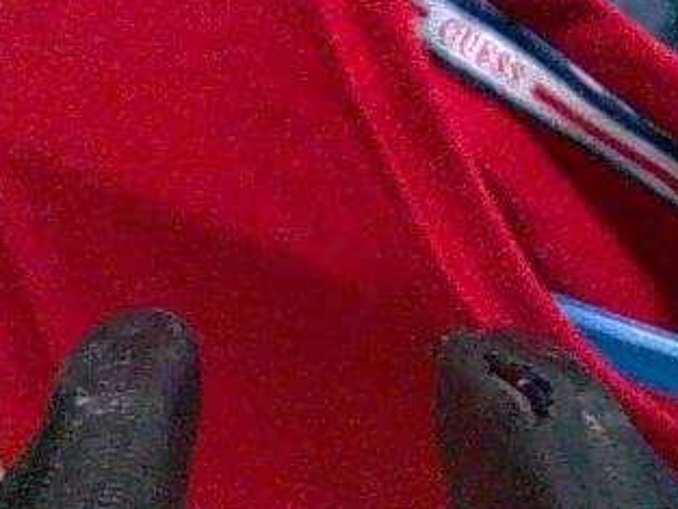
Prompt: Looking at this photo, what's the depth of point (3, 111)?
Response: 163 millimetres

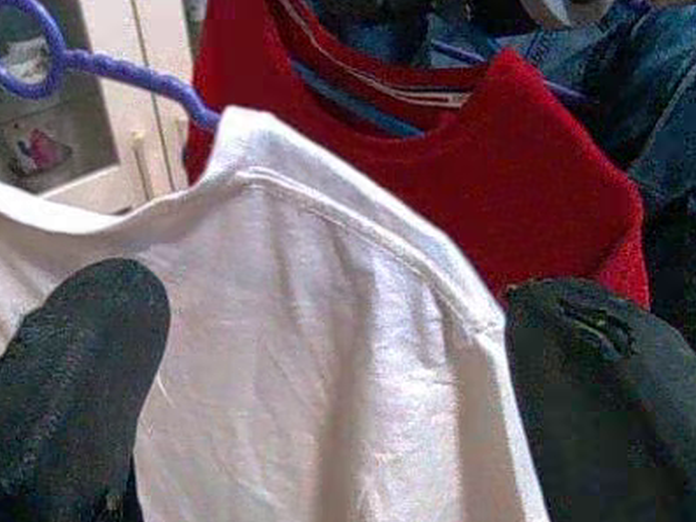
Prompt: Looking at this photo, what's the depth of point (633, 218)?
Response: 282 millimetres

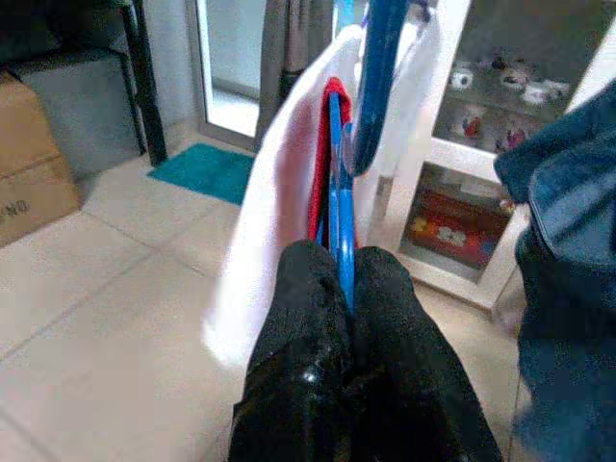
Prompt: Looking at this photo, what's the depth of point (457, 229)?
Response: 1081 millimetres

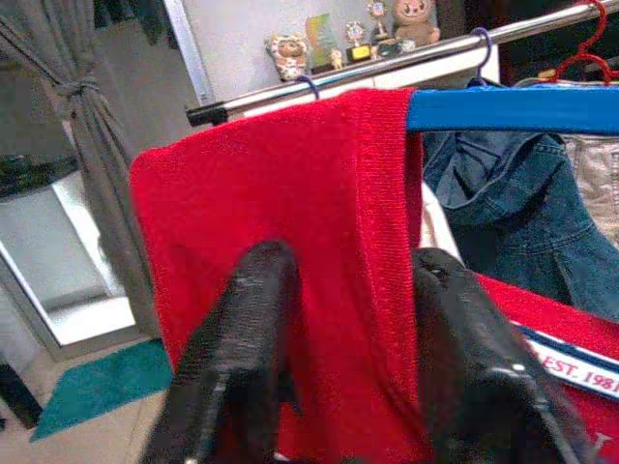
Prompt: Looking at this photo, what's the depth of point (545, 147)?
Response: 497 millimetres

